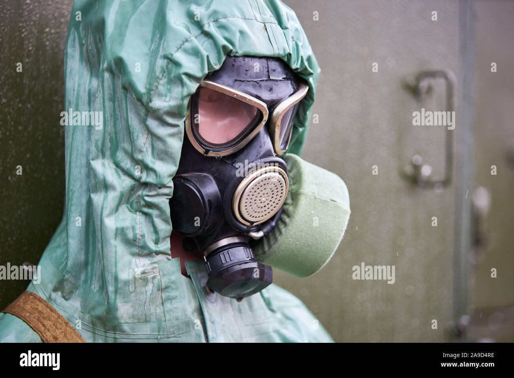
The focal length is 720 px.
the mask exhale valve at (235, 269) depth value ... 28 inches
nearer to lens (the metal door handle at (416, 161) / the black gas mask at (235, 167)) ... the black gas mask
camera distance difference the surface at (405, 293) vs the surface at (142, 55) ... 20 inches
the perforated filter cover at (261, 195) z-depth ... 28 inches
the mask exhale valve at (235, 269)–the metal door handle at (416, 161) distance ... 21 inches
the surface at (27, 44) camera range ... 30 inches
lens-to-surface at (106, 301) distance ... 27 inches
